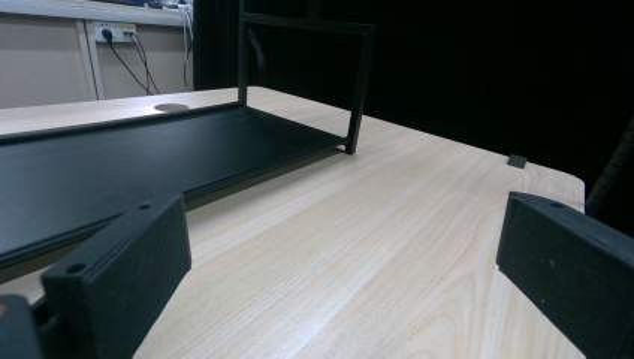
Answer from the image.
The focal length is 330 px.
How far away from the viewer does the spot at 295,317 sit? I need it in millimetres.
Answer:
162 mm
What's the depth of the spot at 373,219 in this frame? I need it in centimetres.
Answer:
25.2 cm
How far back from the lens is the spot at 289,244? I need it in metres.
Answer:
0.215 m
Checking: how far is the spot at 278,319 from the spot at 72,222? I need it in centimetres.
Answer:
15.2 cm
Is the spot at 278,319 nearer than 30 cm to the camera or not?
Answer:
Yes
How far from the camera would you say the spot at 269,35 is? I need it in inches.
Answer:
47.9 in
